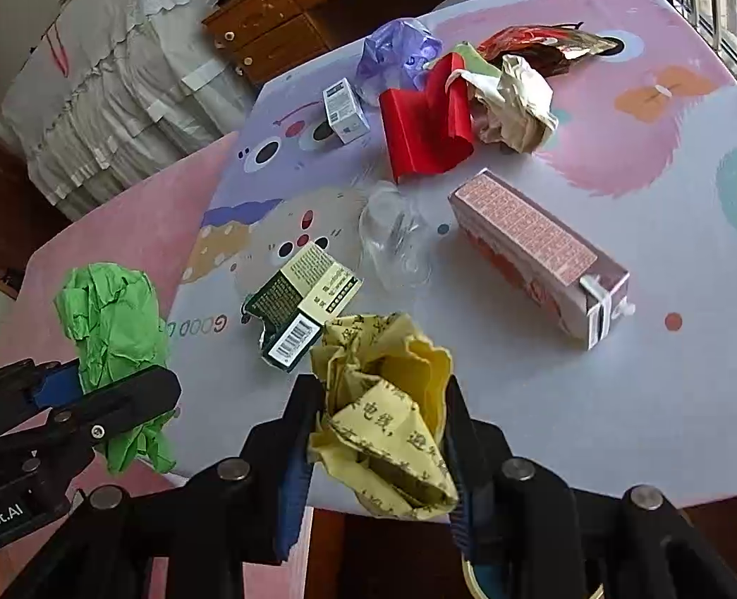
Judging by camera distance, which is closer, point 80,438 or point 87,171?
point 80,438

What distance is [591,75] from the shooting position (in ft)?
1.197

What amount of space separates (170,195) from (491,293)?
1.008m

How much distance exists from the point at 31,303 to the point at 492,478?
6.372 ft

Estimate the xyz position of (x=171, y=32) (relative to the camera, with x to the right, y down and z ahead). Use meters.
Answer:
(-0.799, -1.043, 1.350)

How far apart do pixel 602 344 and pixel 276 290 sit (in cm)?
27.9

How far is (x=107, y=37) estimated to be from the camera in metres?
1.389

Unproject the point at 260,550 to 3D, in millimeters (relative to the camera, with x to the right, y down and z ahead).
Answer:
(-20, 47, 69)

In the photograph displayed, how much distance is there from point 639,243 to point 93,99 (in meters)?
2.208

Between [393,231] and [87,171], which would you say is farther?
[87,171]

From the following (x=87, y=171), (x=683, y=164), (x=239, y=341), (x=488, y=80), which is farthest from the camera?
(x=87, y=171)

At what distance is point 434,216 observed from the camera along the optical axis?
37.7cm

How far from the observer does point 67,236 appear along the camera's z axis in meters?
1.483

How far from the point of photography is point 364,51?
1.614 ft

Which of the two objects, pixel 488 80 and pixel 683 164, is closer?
pixel 683 164

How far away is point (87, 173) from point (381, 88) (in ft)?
7.167

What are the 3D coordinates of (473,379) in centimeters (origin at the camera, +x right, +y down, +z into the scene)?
(7.3, 5.6, 29.4)

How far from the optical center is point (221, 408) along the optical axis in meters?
0.399

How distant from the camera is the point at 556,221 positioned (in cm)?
25.9

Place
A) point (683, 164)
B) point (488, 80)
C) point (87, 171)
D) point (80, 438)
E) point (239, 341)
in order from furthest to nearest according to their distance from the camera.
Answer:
point (87, 171) → point (239, 341) → point (488, 80) → point (683, 164) → point (80, 438)

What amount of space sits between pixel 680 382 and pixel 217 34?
69.70 inches

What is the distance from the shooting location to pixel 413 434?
8.9 centimetres

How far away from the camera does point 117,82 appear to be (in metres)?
1.507
